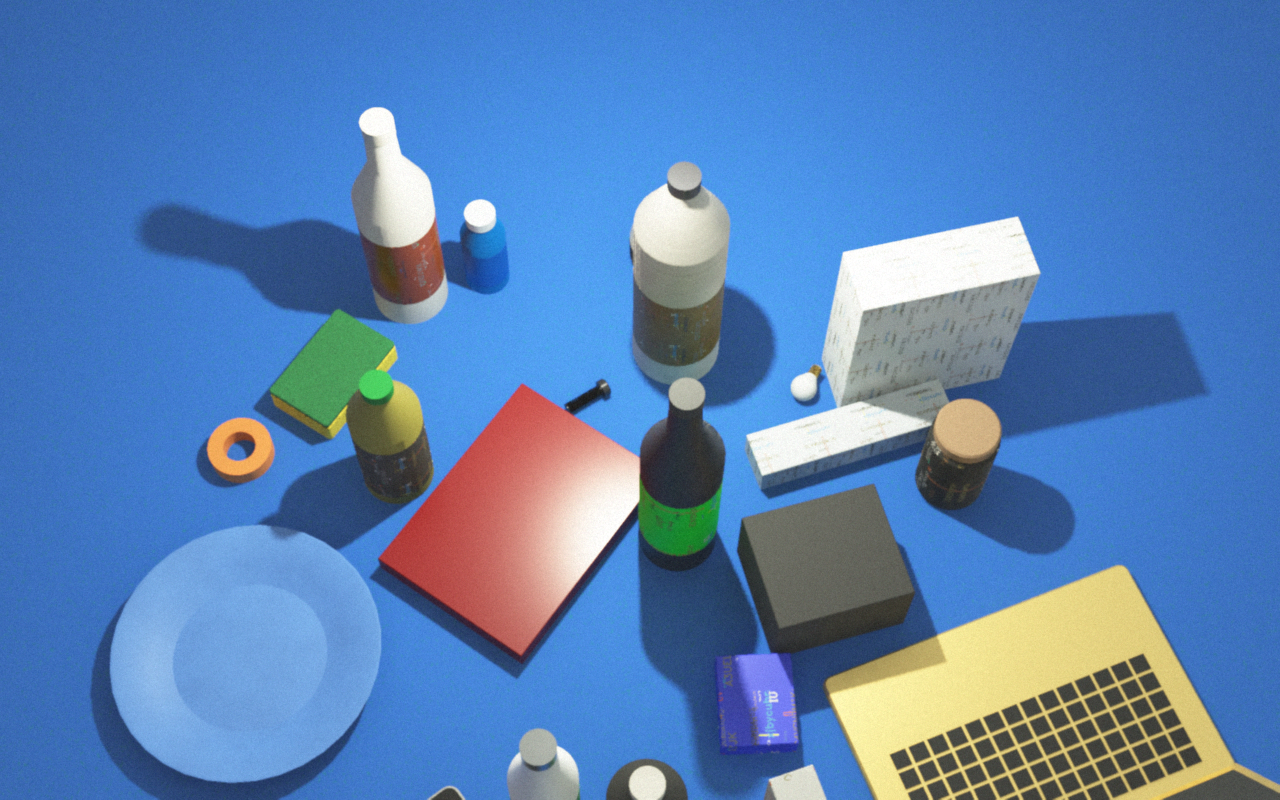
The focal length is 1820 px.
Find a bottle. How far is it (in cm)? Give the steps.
Location: (680, 482)
Edges: (639, 472), (723, 476)
Span in the image = sqrt((723 - 639)^2 + (476 - 472)^2) = 84 px
Physical span ≈ 7.4 cm
Distance = focal length * physical span / span in the image = 1820 * 7.4 / 84 = 160.3 cm
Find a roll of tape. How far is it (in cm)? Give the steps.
Location: (236, 434)
Edges: (212, 464), (269, 436)
Span in the image = sqrt((269 - 212)^2 + (464 - 436)^2) = 64 px
Physical span ≈ 6.2 cm
Distance = focal length * physical span / span in the image = 1820 * 6.2 / 64 = 176.3 cm
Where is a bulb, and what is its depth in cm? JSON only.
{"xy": [806, 384], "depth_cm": 182.1}
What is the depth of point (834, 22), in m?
2.059
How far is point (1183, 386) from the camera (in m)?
1.853
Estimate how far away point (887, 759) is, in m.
1.663
